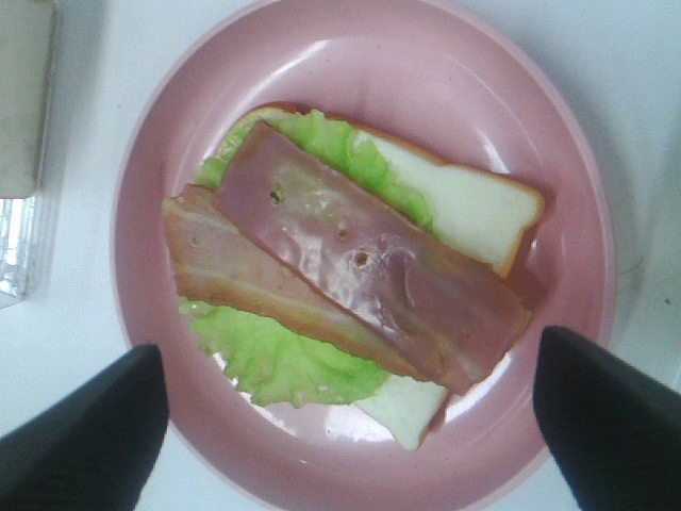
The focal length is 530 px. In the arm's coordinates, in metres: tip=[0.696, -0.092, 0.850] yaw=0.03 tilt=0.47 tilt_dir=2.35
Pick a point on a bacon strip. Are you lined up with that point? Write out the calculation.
Bacon strip: pixel (445, 313)
Going straight down, the gripper lands at: (403, 320)
Gap right in the image ~ 0.014 m
Gap up in the image ~ 0.005 m
Image right, in the arm's axes = (cos(yaw), sin(yaw)) = (cos(0.03), sin(0.03)) = (1.000, 0.030)
Image up, in the arm's axes = (-sin(yaw), cos(yaw)) = (-0.030, 1.000)
Move = gap right * image right + gap up * image up = 0.014 * (1.000, 0.030) + 0.005 * (-0.030, 1.000) = (0.014, 0.005) m
Goal = tip + move = (0.696, -0.092) + (0.014, 0.005) = (0.710, -0.087) m
Distance to move = sqrt(0.014**2 + 0.005**2) = 0.015 m
Lined up (within 0.02 m)? 0.015 < 0.02, so yes
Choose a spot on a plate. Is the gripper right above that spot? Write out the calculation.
Plate: pixel (415, 69)
Going straight down, the gripper lands at: (403, 320)
Gap right in the image ~ -0.001 m
Gap up in the image ~ 0.094 m
Image right, in the arm's axes = (cos(yaw), sin(yaw)) = (cos(0.03), sin(0.03)) = (1.000, 0.030)
Image up, in the arm's axes = (-sin(yaw), cos(yaw)) = (-0.030, 1.000)
Move = gap right * image right + gap up * image up = -0.001 * (1.000, 0.030) + 0.094 * (-0.030, 1.000) = (-0.004, 0.094) m
Goal = tip + move = (0.696, -0.092) + (-0.004, 0.094) = (0.692, 0.002) m
Distance to move = sqrt((-0.004)**2 + 0.094**2) = 0.094 m
Lined up (within 0.02 m)? 0.094 >= 0.02, so no
